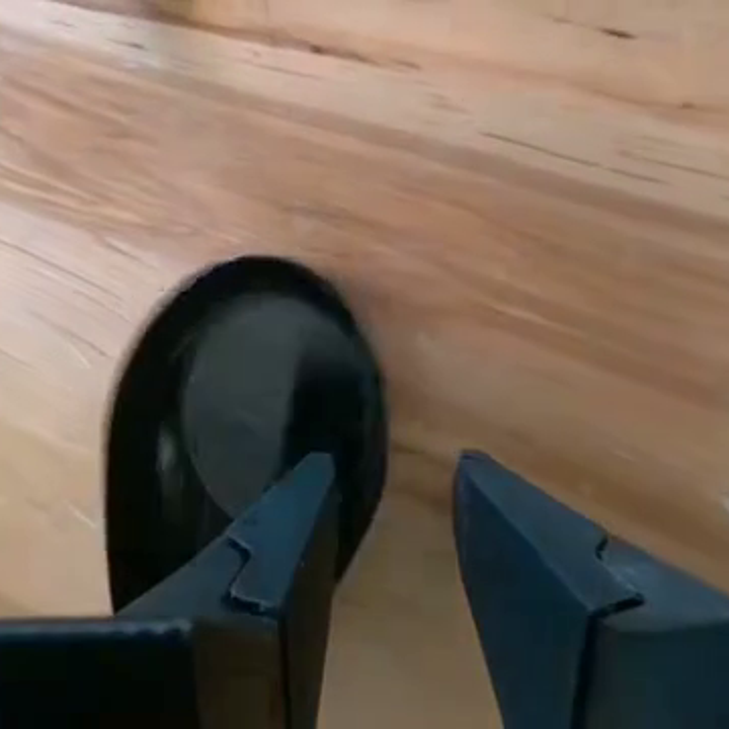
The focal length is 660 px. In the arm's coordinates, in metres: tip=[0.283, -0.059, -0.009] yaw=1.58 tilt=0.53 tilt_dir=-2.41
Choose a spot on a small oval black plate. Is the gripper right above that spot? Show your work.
Small oval black plate: at (246, 438)
Where the gripper would land: (406, 474)
Error right in the image ≈ -0.029 m
Error up in the image ≈ 0.005 m
Image right, in the arm's axes = (cos(yaw), sin(yaw)) = (cos(1.58), sin(1.58)) = (-0.009, 1.000)
Image up, in the arm's axes = (-sin(yaw), cos(yaw)) = (-1.000, -0.009)
Move = error right × image right + error up × image up = -0.029 × (-0.009, 1.000) + 0.005 × (-1.000, -0.009) = (-0.005, -0.029) m
Goal = tip + move = (0.283, -0.059) + (-0.005, -0.029) = (0.278, -0.088) m
Length of the move = √((-0.005)² + (-0.029)²) = 0.029 m
Lined up (within 0.02 m)? 0.029 ≥ 0.02, so no
